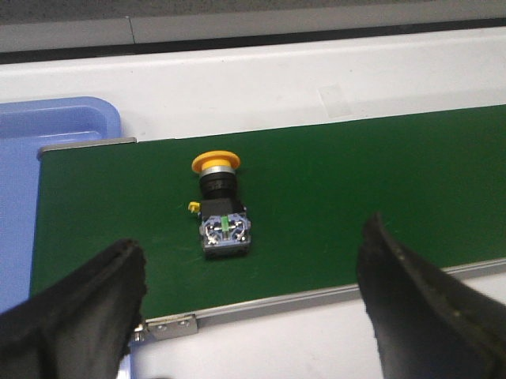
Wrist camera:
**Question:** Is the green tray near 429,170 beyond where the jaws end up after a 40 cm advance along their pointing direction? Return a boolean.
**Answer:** false

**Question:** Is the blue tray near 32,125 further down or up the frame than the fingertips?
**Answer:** up

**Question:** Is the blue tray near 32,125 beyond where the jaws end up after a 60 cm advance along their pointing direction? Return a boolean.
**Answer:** false

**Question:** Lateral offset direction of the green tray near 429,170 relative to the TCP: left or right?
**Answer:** right

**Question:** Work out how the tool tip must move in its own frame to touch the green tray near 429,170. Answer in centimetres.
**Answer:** right 15.1 cm / down 4.0 cm / forward 20.9 cm

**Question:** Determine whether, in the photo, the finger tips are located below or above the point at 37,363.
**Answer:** above

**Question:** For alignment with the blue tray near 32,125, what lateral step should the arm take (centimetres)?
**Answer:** left 20.6 cm

